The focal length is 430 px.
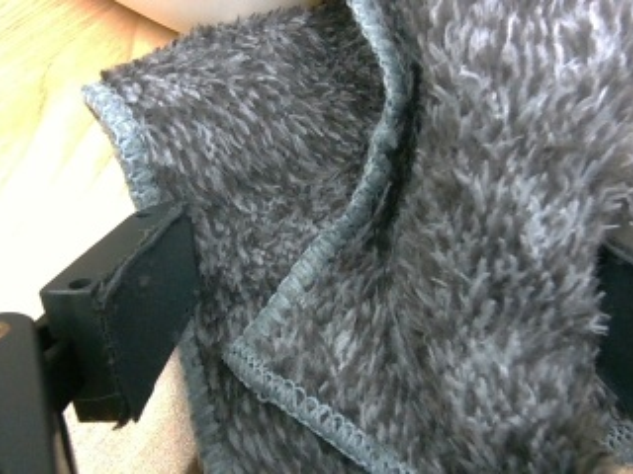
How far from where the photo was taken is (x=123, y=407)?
6.8 centimetres

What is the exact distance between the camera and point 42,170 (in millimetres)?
121

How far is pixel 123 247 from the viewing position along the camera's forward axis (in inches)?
2.93

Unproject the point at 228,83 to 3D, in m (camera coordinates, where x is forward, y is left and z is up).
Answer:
(0.117, 0.024, 0.041)

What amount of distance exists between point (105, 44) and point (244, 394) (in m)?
0.121

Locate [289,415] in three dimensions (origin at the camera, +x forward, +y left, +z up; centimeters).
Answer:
(8.4, 0.5, -3.5)

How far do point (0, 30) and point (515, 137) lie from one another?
164mm

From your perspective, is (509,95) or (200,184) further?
(200,184)

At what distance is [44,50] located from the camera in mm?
141

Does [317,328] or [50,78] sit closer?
[317,328]

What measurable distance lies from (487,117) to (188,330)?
0.239ft

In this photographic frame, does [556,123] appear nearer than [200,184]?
Yes

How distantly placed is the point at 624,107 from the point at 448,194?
3.1cm

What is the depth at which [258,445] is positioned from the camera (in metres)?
0.082

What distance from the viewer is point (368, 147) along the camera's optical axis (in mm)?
105

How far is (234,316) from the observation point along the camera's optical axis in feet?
0.310

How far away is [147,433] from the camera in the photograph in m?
0.093

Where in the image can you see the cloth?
(469, 245)
